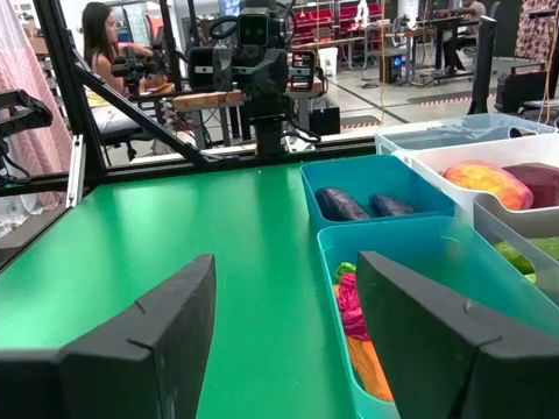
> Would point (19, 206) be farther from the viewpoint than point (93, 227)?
yes
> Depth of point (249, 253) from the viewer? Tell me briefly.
Somewhere near 44.5 cm.
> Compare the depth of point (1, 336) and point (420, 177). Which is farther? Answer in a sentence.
I think point (420, 177).
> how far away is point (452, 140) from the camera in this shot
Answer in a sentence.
Point (452, 140) sits about 68.4 cm away.
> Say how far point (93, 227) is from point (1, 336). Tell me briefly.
Roughly 23.4 cm.
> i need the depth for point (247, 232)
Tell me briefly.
Depth: 49.6 cm.
